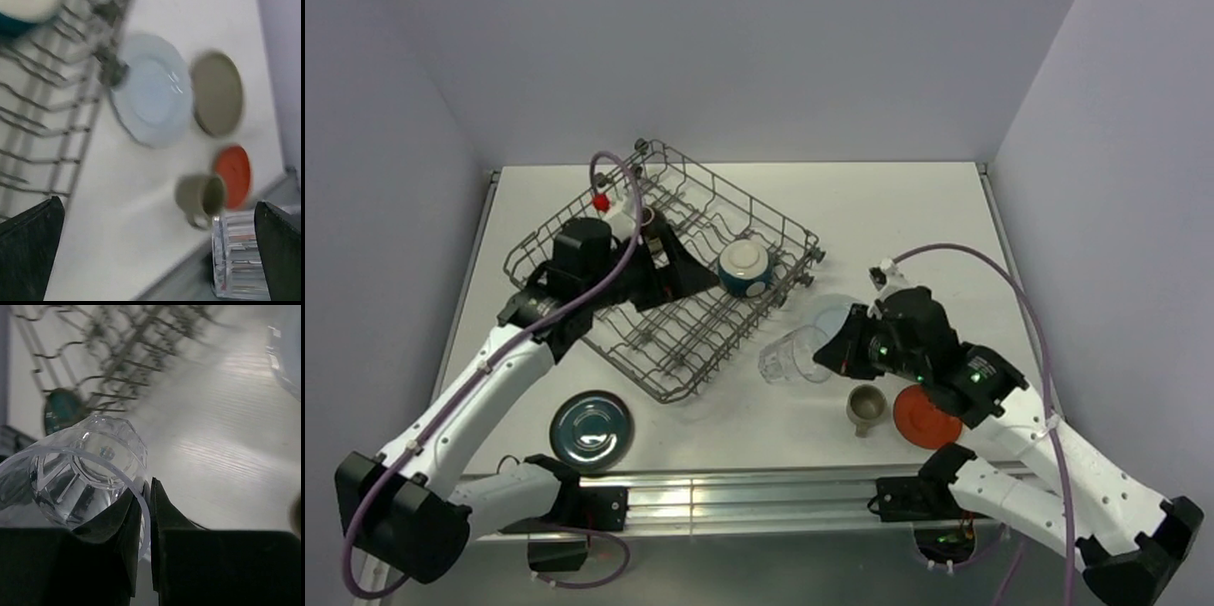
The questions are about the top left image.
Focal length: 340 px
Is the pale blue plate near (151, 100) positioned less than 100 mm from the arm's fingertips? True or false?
False.

